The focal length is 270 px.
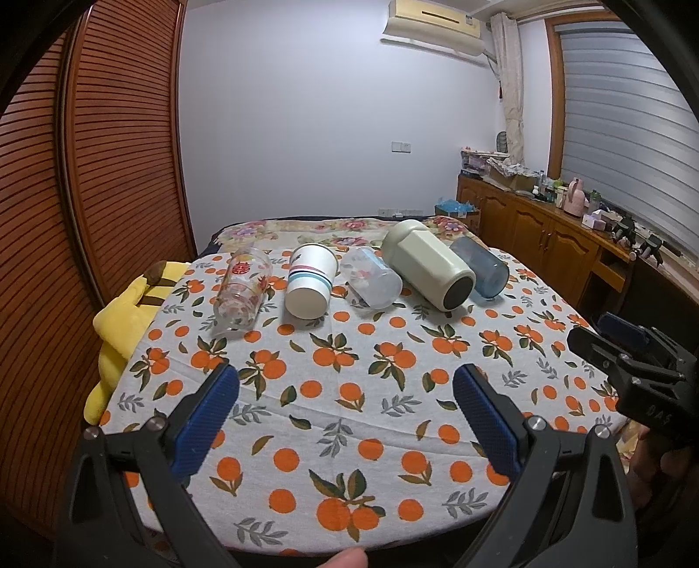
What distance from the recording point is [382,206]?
230.3 cm

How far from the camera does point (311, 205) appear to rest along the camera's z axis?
2192 millimetres

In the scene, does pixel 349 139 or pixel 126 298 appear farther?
pixel 349 139

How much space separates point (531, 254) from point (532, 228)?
0.169 metres

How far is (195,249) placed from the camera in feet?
4.074

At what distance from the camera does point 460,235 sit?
1.340 metres

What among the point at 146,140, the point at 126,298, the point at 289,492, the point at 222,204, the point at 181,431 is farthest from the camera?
the point at 222,204

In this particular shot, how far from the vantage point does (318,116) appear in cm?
178.3

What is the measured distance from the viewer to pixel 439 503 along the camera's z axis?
0.470 ft

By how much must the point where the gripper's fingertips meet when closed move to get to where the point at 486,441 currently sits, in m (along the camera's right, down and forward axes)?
(0.049, 0.018, -0.057)

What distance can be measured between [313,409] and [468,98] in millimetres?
2668

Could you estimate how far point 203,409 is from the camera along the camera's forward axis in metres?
0.075

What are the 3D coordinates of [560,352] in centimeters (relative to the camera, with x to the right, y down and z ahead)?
(29.1, 8.4, 27.3)

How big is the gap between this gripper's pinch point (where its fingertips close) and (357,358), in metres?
0.151

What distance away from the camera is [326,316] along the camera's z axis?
336 millimetres

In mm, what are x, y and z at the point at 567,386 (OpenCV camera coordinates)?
(263, 115, 224)

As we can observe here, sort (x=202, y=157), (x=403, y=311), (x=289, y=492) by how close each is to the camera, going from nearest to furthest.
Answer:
(x=289, y=492), (x=403, y=311), (x=202, y=157)

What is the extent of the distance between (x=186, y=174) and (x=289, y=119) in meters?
0.983

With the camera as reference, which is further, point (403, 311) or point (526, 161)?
point (526, 161)

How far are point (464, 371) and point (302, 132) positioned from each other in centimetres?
219.7

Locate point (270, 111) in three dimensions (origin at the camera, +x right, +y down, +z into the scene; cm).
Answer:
(-59.8, -139.4, 169.5)

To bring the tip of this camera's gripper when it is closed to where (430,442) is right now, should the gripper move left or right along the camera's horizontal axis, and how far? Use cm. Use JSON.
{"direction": "right", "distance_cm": 7.0}

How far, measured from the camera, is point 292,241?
1.216 meters

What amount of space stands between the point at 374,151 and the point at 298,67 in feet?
3.173

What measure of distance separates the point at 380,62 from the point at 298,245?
1749 millimetres

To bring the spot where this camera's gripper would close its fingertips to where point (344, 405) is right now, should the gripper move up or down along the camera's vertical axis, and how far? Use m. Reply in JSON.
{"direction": "down", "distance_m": 0.068}

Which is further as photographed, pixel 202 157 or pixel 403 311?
pixel 202 157
